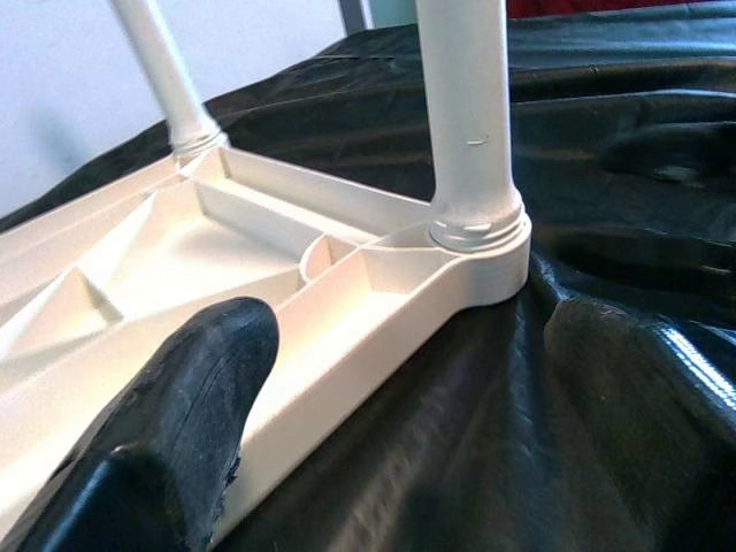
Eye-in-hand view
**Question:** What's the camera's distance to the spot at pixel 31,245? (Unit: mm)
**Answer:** about 307 mm

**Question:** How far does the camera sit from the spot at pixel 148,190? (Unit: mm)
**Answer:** about 354 mm

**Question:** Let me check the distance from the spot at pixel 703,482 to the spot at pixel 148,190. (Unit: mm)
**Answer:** about 372 mm

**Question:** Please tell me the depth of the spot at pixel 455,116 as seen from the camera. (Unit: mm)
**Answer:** about 189 mm

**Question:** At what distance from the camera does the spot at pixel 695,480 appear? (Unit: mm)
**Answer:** about 62 mm

